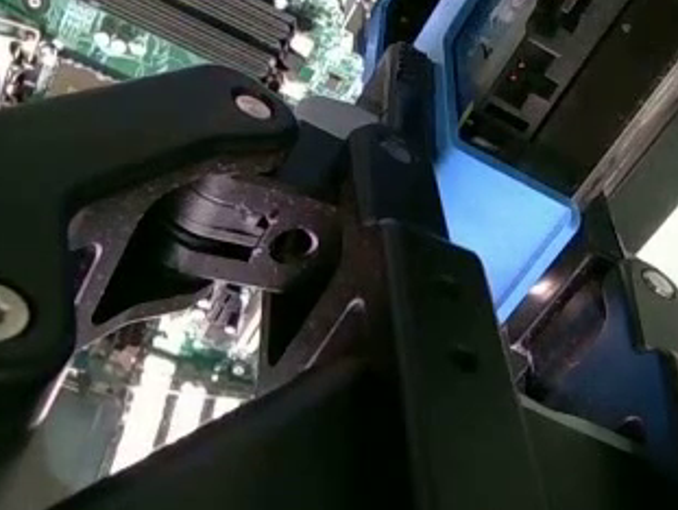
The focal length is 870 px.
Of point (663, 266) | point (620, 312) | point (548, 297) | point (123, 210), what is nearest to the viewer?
point (123, 210)

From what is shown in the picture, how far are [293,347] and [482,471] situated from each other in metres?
0.042

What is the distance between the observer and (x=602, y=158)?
0.145 m

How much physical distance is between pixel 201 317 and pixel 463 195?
34.8 cm

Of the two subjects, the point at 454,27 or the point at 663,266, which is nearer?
the point at 454,27

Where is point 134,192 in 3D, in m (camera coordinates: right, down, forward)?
(-0.021, -0.007, 0.091)

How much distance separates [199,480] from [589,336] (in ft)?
0.230

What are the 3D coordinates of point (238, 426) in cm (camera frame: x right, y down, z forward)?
(-0.8, 1.4, 7.6)

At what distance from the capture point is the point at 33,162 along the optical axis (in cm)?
8.5

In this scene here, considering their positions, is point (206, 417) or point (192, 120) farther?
point (206, 417)

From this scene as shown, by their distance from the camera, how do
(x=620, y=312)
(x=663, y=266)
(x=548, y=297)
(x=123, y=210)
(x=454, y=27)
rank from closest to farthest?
1. (x=123, y=210)
2. (x=620, y=312)
3. (x=548, y=297)
4. (x=454, y=27)
5. (x=663, y=266)

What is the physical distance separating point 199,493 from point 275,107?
5.8 centimetres

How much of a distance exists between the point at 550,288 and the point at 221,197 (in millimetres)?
60

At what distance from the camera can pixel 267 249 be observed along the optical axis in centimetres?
11.1

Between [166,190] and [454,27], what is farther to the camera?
[454,27]

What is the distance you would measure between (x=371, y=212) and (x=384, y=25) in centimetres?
10.7

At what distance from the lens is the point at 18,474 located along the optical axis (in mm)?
73

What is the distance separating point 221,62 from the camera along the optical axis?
37.7cm

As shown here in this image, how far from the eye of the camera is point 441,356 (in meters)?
0.081

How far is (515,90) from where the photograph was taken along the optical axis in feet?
0.465

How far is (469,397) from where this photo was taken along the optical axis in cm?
7.9

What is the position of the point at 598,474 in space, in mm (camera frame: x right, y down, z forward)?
(26, 22, 87)

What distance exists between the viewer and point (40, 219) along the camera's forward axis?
0.079 meters
